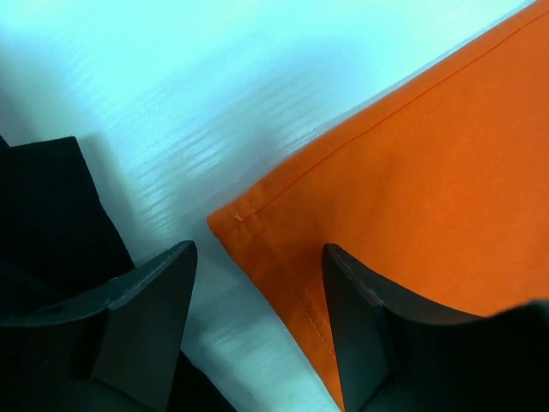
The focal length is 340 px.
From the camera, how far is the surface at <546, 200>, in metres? 0.156 m
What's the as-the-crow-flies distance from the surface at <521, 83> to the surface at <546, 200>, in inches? 2.2 in
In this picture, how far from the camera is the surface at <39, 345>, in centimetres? 4.9 cm
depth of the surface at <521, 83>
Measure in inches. 5.7 in
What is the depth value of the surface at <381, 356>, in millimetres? 75 mm
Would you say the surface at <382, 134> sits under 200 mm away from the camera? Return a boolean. true
